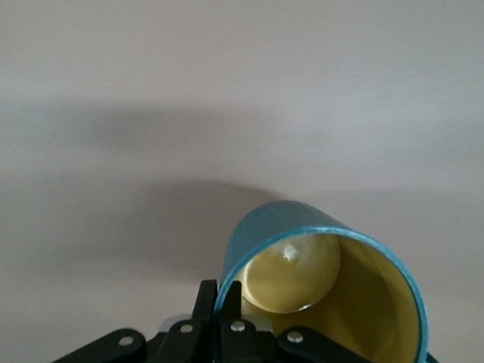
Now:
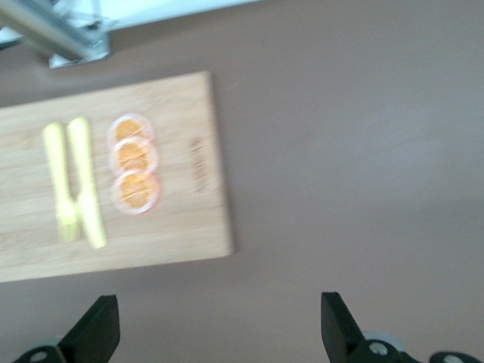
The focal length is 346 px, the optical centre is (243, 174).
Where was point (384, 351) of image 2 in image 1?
on the gripper
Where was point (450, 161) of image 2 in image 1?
[333, 192]
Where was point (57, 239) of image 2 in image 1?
out of view
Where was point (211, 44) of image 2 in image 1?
out of view
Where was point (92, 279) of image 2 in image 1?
out of view
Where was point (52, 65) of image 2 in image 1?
out of view
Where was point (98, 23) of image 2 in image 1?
out of view
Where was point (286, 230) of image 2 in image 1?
[53, 243]
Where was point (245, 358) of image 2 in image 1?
out of view
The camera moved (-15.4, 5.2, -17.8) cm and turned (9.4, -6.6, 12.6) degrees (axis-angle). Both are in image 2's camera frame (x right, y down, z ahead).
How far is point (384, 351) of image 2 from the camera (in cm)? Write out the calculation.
In image 1: it moves with the camera, so can't triangulate
Depth by eye: about 10.1 cm
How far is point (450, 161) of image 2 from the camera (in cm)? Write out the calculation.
In image 1: (333, 192)
Lens distortion: small
Corrected for the turn = (333, 192) rotated by (-9.4, 6.6, -12.6) degrees = (387, 225)
Parallax in y = 225 - 161 = 64 px
Pixels from centre = 225 - 174 = 51 px
Depth = (focal length * move down - pixels from centre * move ahead) / parallax = (346 * 5.2 - 51 * (-17.8)) / 64 = (1799.2 - (-907.8)) / 64 = 2707 / 64 = 42.3 cm
